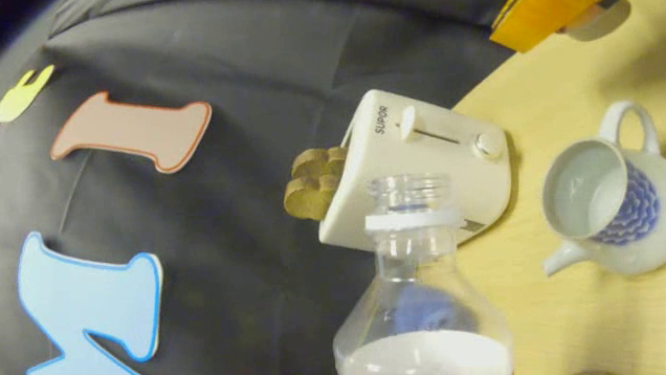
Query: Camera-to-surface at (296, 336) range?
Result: 403 millimetres
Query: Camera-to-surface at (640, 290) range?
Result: 148 millimetres
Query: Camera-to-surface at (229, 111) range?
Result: 522 millimetres
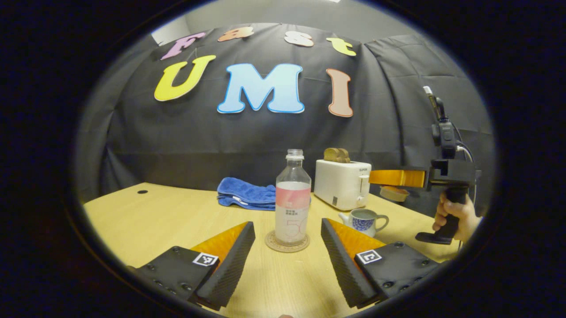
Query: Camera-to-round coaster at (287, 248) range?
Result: 217 millimetres
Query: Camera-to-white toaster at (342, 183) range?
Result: 383 millimetres
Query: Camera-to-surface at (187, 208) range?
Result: 347 millimetres
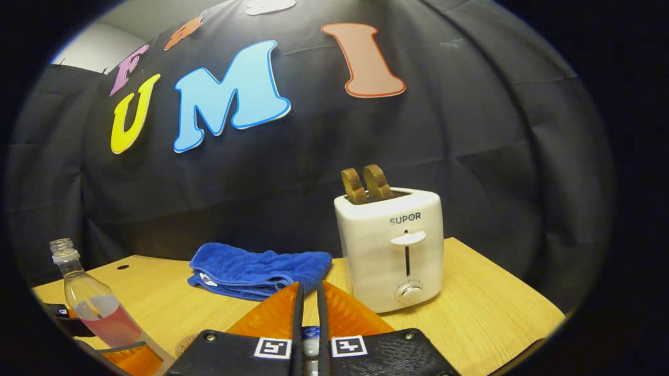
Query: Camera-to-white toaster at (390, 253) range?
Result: 197 millimetres
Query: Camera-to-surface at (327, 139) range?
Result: 426 millimetres
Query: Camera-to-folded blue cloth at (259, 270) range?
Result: 337 millimetres
